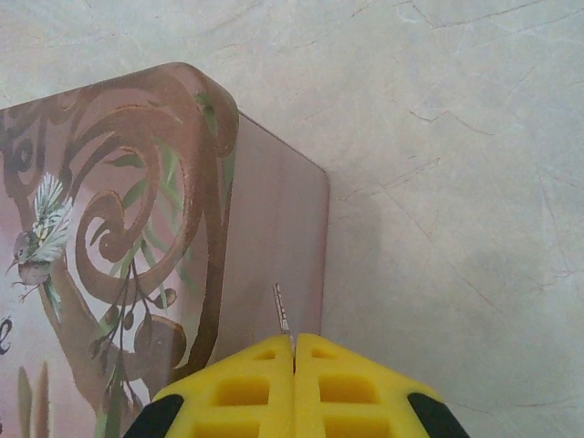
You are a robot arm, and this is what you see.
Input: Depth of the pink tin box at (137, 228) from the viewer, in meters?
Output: Somewhere near 0.085 meters.
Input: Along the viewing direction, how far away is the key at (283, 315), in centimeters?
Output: 10.8 centimeters.
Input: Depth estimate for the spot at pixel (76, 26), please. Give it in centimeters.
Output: Depth: 28.2 centimeters.
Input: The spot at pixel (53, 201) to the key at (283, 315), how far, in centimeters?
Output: They're about 7.5 centimeters apart.
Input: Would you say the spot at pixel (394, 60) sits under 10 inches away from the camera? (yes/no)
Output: Yes
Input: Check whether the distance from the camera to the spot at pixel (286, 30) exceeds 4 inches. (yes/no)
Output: Yes
